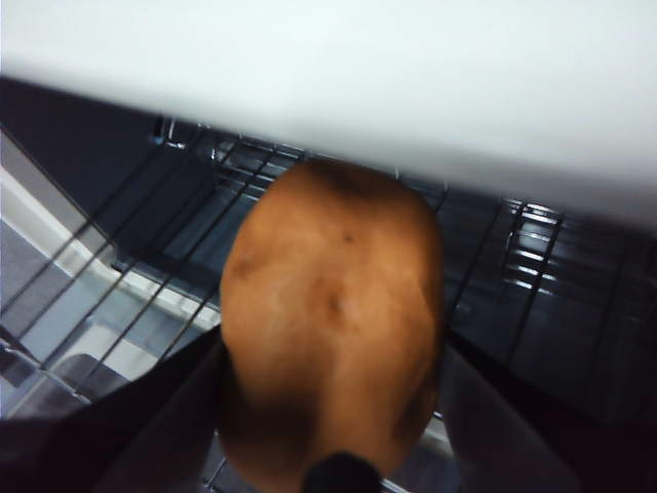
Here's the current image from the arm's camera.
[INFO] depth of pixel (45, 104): 7.4 inches.
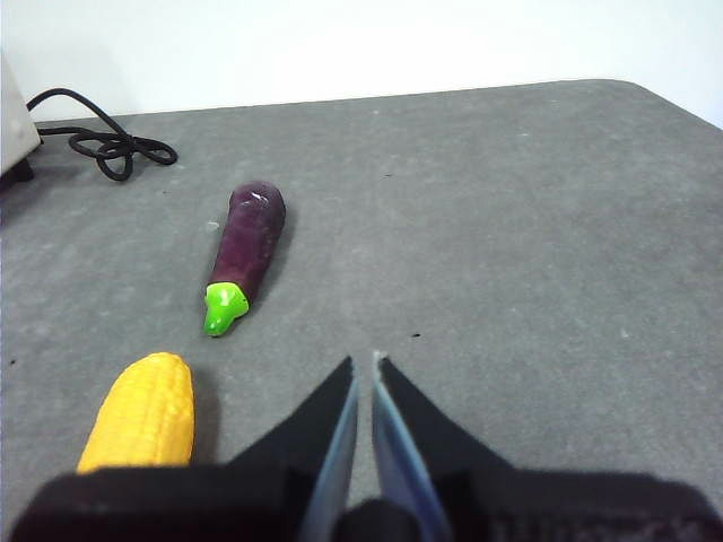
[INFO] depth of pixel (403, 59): 27.9 inches.
